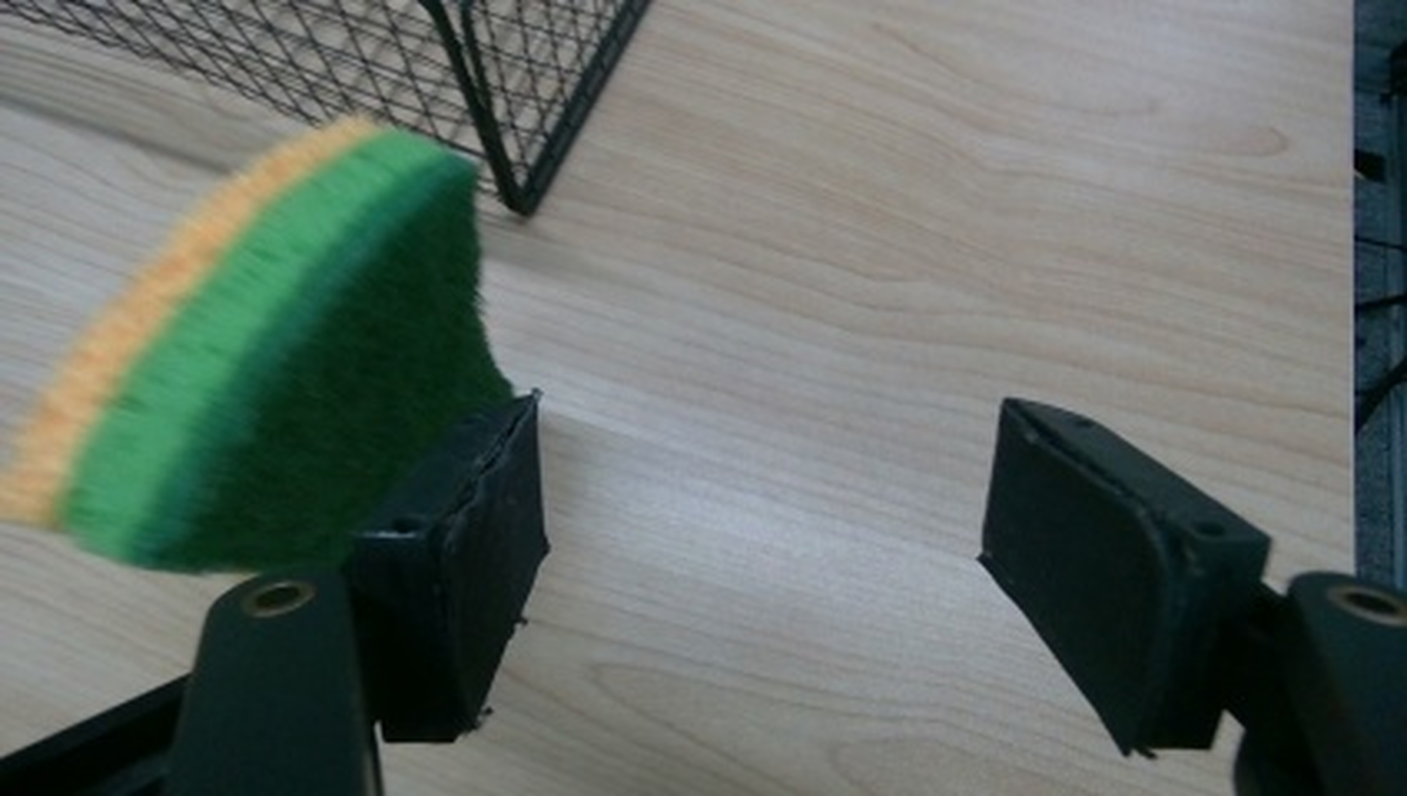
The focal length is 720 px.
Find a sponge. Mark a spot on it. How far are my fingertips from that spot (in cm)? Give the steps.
Where the fingertips would meet: at (759, 439), depth ≈ 11.2 cm
Sponge: at (267, 379), depth ≈ 9.2 cm
Forward = object depth − fingertip depth = 9.2 − 11.2 = -2.0 cm
Right of the fingertips ≈ -6.5 cm
Down from the fingertips ≈ -0.9 cm
Straight-line distance = √(forward² + right² + down²) = √((-2.0)² + (-6.5)² + (-0.9)²) = 6.9 cm
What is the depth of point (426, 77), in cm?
23.4
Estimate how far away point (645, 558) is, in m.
0.181
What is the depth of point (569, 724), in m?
0.167
